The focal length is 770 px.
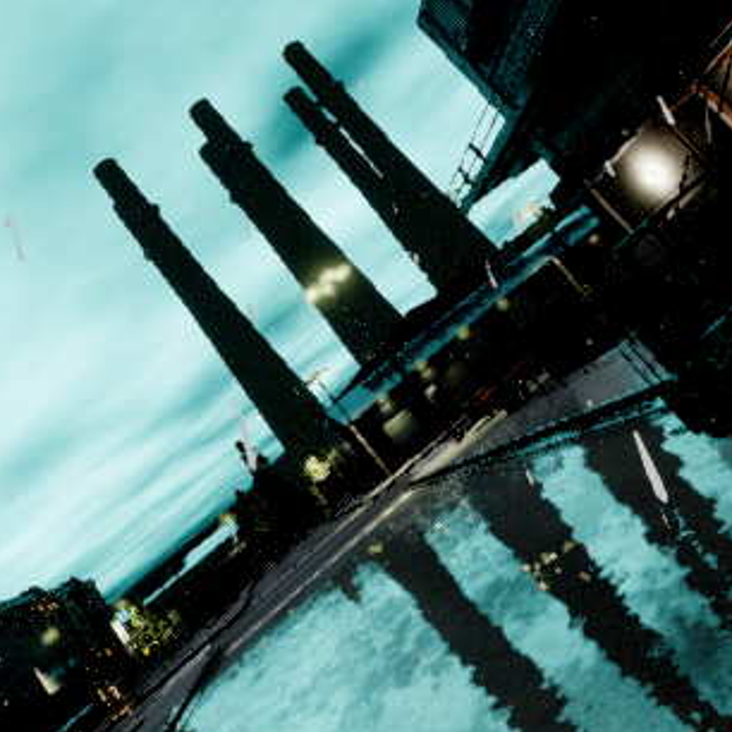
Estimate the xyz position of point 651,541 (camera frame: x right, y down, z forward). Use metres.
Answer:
(2.61, 1.54, 7.21)

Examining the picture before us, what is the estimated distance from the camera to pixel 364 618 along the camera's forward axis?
50.7 feet

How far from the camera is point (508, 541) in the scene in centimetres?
1172

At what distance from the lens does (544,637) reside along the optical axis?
7229 millimetres

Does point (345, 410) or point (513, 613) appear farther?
point (345, 410)

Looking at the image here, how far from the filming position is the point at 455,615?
10305 millimetres

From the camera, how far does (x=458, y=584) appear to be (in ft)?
38.6

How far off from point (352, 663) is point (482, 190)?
2422 centimetres

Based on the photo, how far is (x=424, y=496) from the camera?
1135 inches

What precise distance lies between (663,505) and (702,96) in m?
18.4

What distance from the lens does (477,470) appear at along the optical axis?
76.2 feet

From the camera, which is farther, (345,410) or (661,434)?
(345,410)

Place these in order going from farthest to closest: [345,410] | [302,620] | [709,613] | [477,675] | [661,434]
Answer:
[345,410] → [302,620] → [661,434] → [477,675] → [709,613]

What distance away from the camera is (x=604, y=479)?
34.6ft

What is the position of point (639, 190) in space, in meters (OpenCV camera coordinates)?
(10.15, -6.60, 27.50)

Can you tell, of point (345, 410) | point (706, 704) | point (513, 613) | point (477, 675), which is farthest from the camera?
point (345, 410)

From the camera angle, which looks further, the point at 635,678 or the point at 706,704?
the point at 635,678

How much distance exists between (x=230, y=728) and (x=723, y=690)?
13.6m

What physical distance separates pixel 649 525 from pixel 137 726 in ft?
98.1

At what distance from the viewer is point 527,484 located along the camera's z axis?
14705mm

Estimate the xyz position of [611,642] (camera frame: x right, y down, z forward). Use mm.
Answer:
(1853, 2022, 6067)

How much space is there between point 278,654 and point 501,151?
707 inches

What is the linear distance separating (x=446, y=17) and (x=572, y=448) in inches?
874
